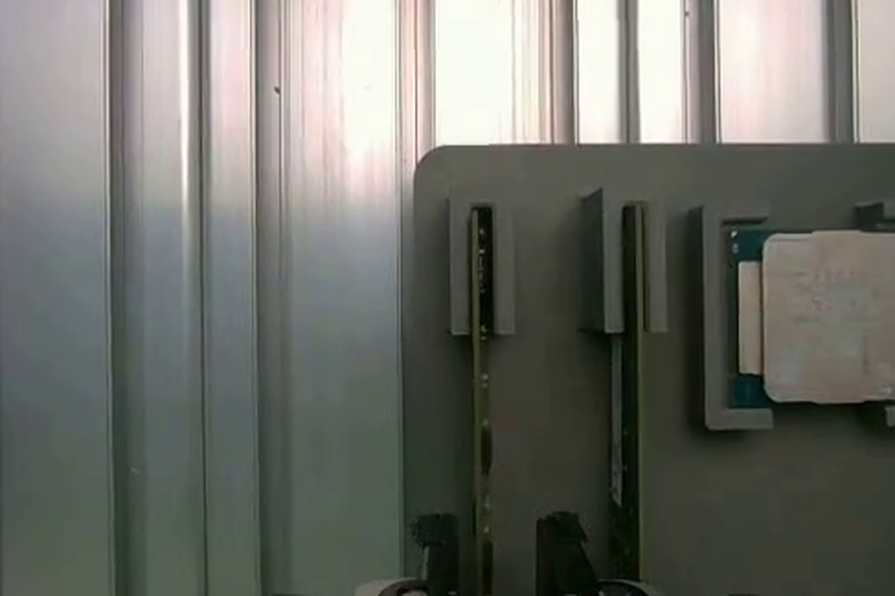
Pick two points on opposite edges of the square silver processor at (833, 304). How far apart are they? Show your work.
Real span ~ 4.3 cm
Edges: (833, 232), (833, 403)
Apparent span = 403 - 232 = 171 px
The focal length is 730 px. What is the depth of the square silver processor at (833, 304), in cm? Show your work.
Depth = focal length * real span / apparent span = 730 * 4.3 / 171 = 18.4 cm
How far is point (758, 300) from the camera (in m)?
0.18
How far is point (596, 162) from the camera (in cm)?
19.5
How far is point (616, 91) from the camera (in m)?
0.20
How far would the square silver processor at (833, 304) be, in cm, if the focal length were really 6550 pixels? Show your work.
Depth = focal length * real span / apparent span = 6550 * 4.3 / 171 = 164.7 cm
